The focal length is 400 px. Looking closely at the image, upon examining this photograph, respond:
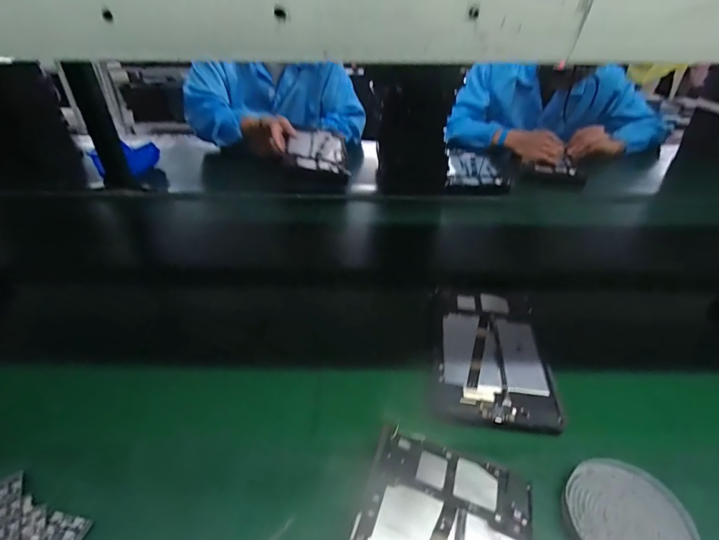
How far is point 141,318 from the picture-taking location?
2.912ft

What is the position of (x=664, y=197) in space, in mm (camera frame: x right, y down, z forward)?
(945, -223, 1237)

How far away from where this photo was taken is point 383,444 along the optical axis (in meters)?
0.426

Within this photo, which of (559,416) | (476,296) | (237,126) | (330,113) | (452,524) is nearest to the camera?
(452,524)

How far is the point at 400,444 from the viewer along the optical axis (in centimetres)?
42.4

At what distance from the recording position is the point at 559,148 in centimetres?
100.7

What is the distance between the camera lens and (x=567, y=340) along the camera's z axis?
1.956 feet

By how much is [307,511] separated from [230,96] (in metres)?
1.066

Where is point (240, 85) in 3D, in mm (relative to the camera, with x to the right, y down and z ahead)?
(-334, -515, 1117)

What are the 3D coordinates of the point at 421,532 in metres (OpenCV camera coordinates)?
(0.055, 0.233, 0.354)

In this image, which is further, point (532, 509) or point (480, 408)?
point (480, 408)

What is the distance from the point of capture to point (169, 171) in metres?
1.072

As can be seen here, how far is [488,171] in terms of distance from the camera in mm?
1016

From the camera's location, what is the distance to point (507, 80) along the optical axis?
121.6 cm

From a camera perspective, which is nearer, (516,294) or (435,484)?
(435,484)

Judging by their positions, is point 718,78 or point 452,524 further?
point 718,78

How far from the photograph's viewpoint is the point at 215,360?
95.6 cm

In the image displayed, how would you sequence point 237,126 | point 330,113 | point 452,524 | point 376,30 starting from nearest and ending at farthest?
point 376,30, point 452,524, point 237,126, point 330,113

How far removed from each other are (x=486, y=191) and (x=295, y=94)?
2.063 feet

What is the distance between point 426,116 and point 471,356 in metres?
0.555

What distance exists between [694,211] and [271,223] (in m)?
1.193

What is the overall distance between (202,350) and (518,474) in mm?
752

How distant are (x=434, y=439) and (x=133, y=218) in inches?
32.88
